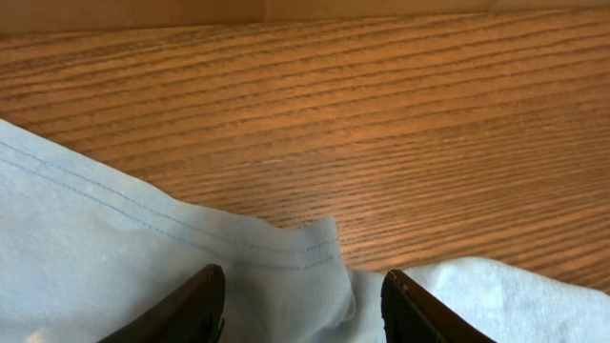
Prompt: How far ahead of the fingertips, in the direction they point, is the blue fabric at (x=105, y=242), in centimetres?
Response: 2.9cm

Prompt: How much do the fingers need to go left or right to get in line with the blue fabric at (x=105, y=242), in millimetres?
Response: 81mm left

